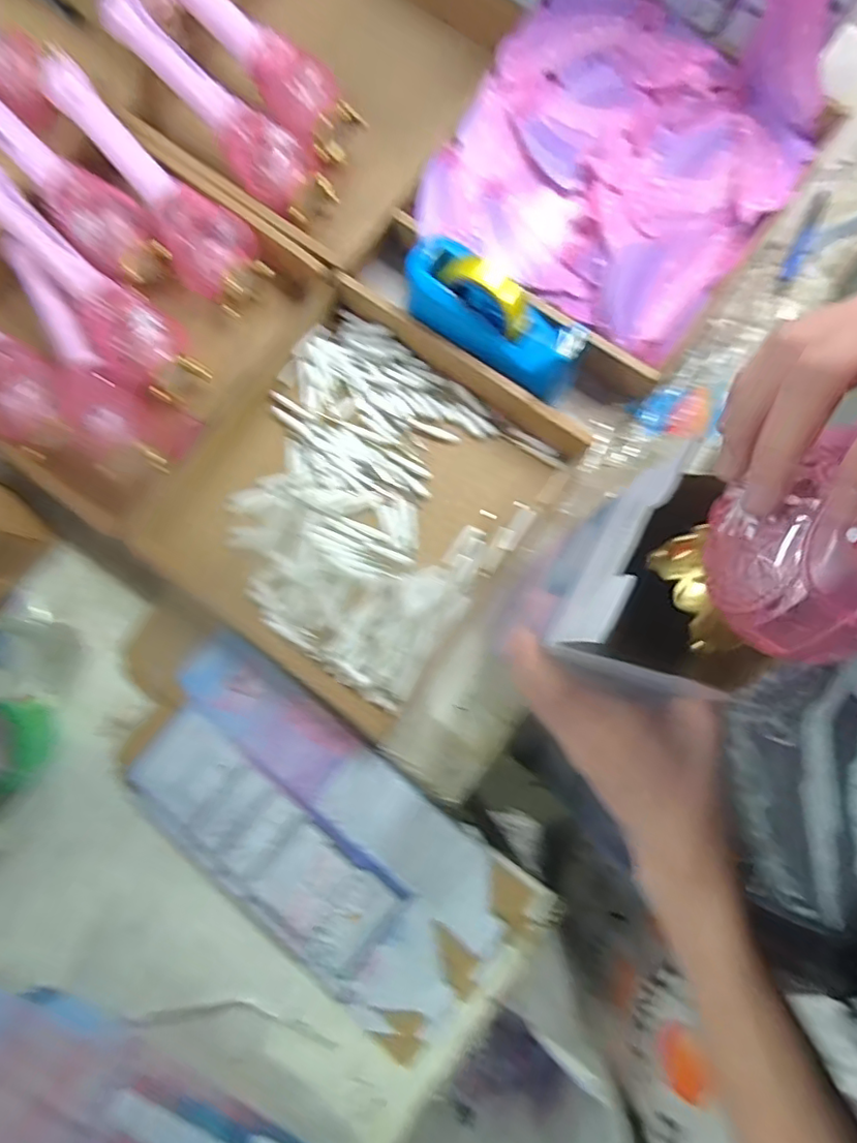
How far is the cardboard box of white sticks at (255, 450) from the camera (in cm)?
64.3
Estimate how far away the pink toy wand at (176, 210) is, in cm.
68.4
